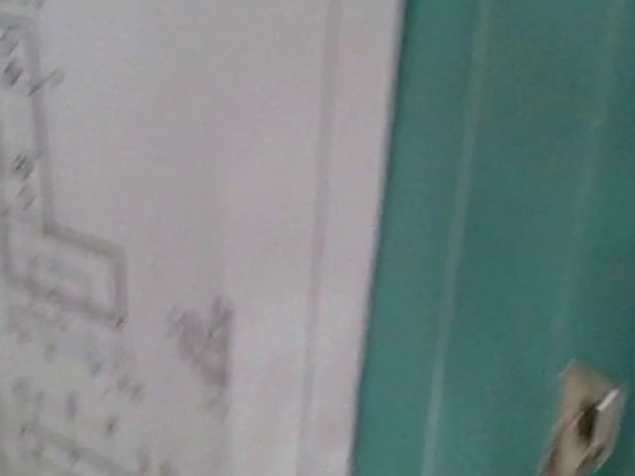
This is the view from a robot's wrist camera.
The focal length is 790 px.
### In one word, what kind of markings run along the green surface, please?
Lines

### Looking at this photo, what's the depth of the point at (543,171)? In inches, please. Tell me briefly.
About 5.1 in.

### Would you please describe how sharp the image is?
Blurry and out of focus.

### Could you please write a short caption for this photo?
A blurry close-up of a printed white sheet beside a green surface.

